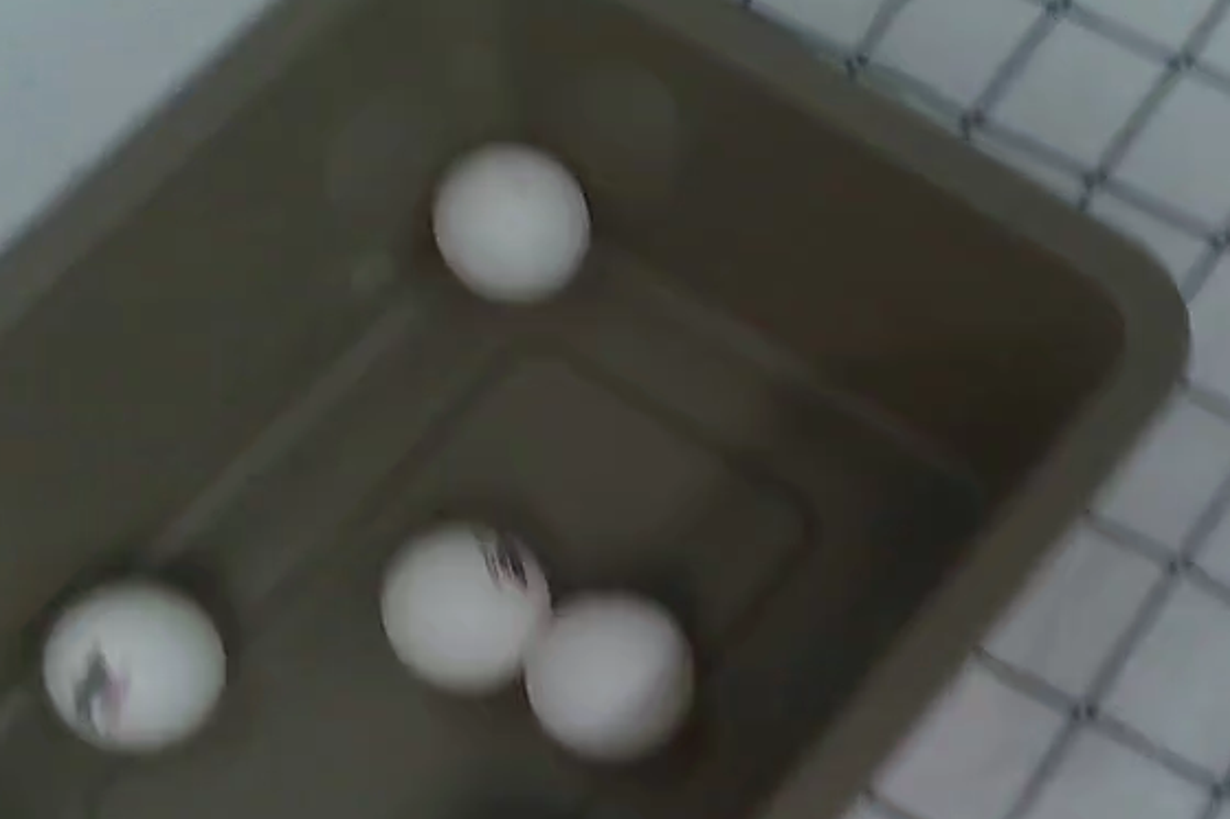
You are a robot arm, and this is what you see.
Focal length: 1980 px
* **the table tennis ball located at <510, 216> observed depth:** 49.2 centimeters.
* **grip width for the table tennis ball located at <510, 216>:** 3.9 centimeters.
